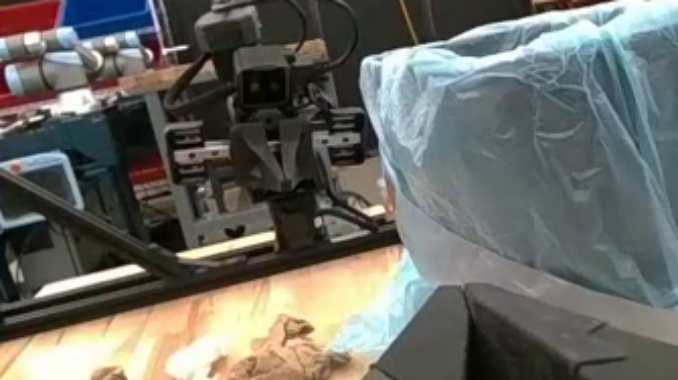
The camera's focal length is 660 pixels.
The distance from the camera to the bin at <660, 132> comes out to 21.9 centimeters.
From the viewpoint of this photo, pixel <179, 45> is 475.1 centimeters away.
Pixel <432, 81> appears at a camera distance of 23.6 centimeters.
